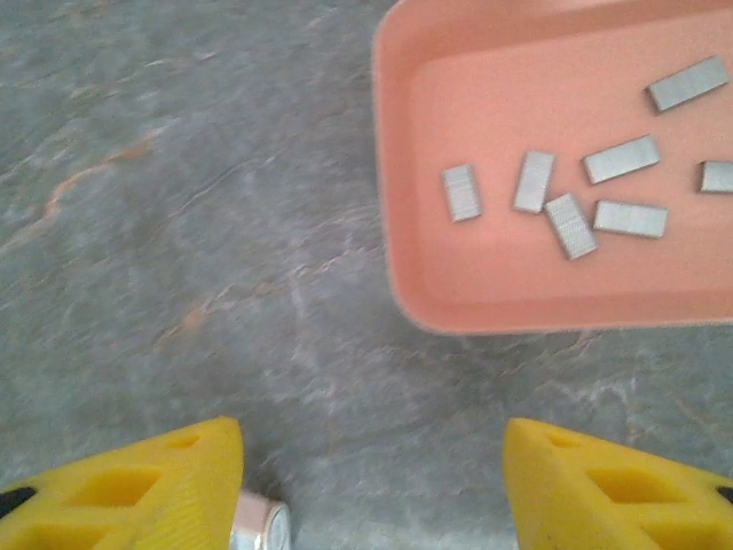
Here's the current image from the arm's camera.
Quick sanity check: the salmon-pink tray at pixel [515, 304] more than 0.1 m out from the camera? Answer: yes
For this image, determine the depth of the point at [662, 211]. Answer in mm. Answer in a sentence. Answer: Measured from the camera, the point at [662, 211] is 185 mm away.
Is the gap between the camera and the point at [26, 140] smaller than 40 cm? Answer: yes
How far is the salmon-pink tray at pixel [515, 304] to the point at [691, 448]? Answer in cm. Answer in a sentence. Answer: The estimated distance from the point at [691, 448] to the salmon-pink tray at pixel [515, 304] is 9.5 cm.
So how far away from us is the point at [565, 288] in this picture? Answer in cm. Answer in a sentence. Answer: The point at [565, 288] lies at roughly 19.9 cm from the camera.
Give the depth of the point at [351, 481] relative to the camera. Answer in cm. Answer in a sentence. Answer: Measured from the camera, the point at [351, 481] is 22.3 cm away.
